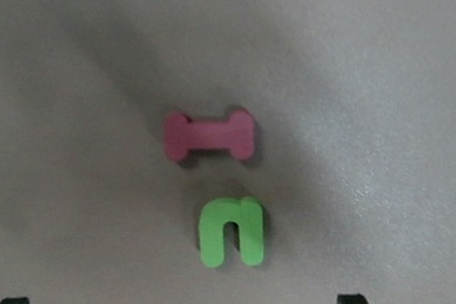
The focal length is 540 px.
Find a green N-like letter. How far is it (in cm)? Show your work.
Position in the image: (243, 211)
Edge pixels: (198, 232), (264, 232)
Apparent size = 264 − 198 = 66 px
Physical size ≈ 2.3 cm
Depth = focal length × physical size ÷ apparent size = 540 × 2.3 ÷ 66 = 18.8 cm
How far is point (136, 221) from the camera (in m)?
0.201
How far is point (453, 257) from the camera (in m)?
0.202
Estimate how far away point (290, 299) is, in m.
0.204
